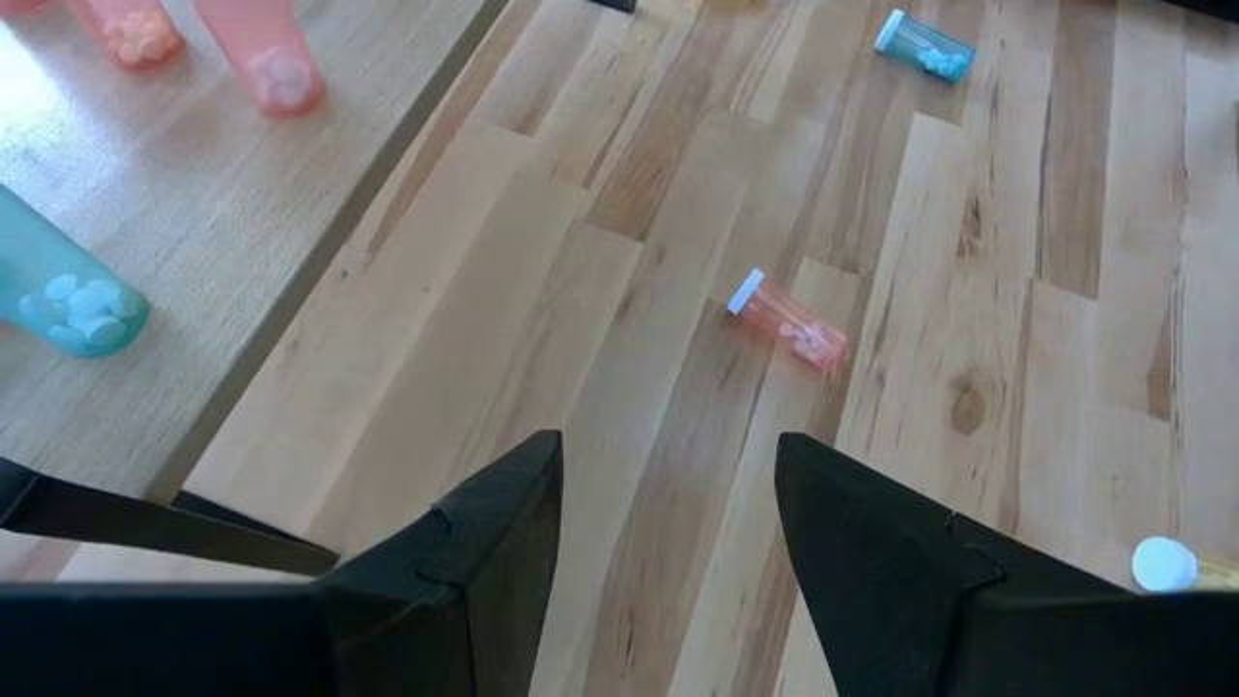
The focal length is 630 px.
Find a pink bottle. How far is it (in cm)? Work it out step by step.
Position in the image: (767, 308)
Edge pixels: (741, 288), (836, 363)
Size in pixels = √((836 - 741)² + (363 - 288)²) = 121 px
True size ≈ 6.6 cm
Distance from the camera = focal length · true size / size in pixels = 630 · 6.6 / 121 = 34.4 cm
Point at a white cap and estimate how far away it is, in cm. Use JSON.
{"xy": [1164, 560], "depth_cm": 29.3}
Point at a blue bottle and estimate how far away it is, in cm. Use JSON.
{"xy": [66, 299], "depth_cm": 15.4}
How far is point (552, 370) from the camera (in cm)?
32.2
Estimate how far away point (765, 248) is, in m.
0.364
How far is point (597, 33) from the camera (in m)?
0.422
